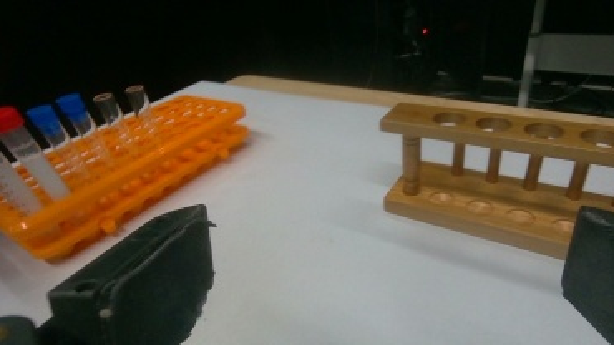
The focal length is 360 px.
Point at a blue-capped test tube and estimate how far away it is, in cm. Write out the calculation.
Pixel: (70, 165)
Endpoints: (38, 106), (82, 184)
Size in pixels = sqrt((82 - 38)^2 + (184 - 106)^2) = 90 px
Physical size: about 7.2 cm
Distance from the camera = focal length * physical size / size in pixels = 360 * 7.2 / 90 = 28.8 cm
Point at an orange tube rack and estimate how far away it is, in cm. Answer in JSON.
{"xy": [199, 133], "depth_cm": 37.4}
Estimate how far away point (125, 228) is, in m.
0.33
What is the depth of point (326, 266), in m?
0.27
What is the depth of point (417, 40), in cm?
196.0
